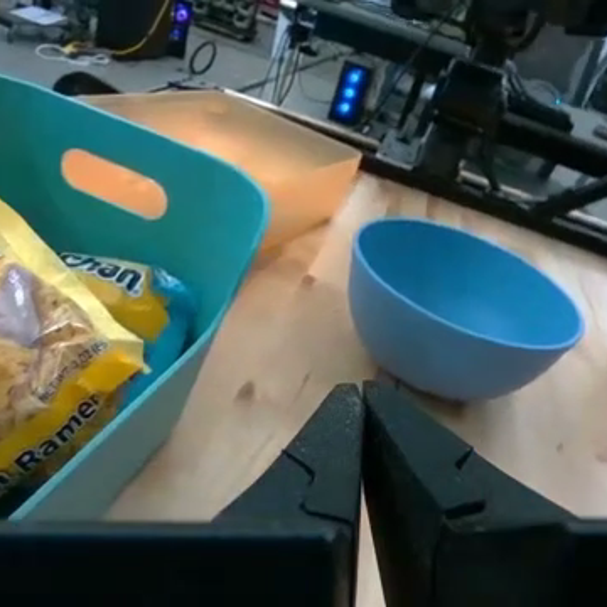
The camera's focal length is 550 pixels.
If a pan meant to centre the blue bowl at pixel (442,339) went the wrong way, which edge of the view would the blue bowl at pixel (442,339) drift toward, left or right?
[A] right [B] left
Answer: [A] right
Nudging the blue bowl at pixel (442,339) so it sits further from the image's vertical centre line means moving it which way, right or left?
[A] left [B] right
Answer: [B] right
